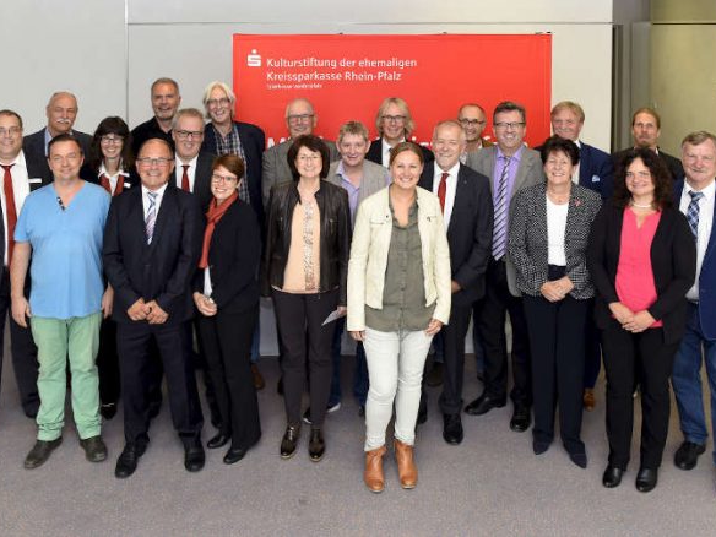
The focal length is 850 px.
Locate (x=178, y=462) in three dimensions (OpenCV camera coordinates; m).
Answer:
(-0.88, 0.95, 4.19)

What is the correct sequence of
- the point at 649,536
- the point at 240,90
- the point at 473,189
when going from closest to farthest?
the point at 649,536, the point at 473,189, the point at 240,90

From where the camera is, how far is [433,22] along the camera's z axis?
20.0 feet

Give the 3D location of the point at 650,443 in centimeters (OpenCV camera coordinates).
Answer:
(132, 79, 388)

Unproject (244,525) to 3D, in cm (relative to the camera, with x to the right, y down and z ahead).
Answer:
(-47, 107, 356)

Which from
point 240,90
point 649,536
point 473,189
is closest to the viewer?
point 649,536

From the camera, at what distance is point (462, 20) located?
610 cm

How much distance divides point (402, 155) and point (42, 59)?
4650 mm

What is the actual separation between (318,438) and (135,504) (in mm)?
980

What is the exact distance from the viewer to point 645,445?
390 centimetres

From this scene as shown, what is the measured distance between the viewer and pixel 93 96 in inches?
271

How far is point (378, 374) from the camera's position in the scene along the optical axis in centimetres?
389

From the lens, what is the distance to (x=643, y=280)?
12.2 feet

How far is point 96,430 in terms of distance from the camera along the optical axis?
4.28 meters

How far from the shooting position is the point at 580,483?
3.94m

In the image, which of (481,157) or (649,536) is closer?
(649,536)

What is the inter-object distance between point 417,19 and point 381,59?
0.68 m

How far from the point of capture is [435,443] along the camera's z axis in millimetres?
4428

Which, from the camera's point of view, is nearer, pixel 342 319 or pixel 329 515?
pixel 329 515

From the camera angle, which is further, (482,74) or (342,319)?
(482,74)

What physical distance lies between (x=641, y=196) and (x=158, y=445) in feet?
8.71

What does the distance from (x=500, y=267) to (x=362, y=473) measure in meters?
1.32

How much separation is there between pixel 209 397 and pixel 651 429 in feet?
7.39
